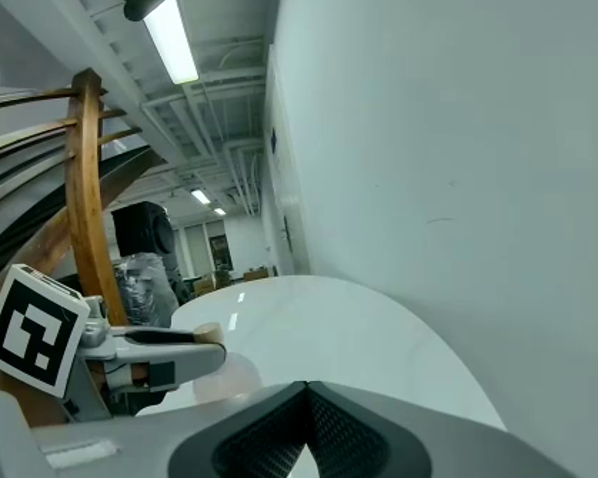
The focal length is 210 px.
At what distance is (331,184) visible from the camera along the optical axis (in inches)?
27.56

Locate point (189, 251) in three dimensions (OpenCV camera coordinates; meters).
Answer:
(-2.058, 0.190, 3.832)

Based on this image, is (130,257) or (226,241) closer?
(130,257)

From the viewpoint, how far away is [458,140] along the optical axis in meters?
0.23

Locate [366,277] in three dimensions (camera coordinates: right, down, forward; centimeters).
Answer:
(18.4, 10.3, 56.3)

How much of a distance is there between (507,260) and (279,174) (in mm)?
1779

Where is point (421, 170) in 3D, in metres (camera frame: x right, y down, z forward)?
(0.192, -0.115, 0.313)

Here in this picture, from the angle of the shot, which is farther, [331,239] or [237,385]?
[331,239]

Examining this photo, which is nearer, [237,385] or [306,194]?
[237,385]

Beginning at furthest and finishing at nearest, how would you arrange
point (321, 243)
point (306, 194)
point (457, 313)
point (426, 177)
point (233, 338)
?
point (306, 194), point (321, 243), point (233, 338), point (426, 177), point (457, 313)

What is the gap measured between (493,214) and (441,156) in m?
0.11

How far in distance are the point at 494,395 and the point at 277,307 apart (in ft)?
1.67

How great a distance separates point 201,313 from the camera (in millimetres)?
634

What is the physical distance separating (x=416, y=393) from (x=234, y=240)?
13.195 feet

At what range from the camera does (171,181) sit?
334.5 centimetres

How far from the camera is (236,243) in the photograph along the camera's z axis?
3.97 meters

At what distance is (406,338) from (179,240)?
4256mm

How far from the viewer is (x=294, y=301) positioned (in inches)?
22.82

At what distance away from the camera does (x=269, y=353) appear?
12.88 inches

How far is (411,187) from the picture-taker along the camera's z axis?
0.34 meters

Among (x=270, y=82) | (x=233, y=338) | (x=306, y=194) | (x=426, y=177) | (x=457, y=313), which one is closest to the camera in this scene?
(x=457, y=313)

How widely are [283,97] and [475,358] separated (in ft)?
4.42

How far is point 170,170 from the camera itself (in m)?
2.97
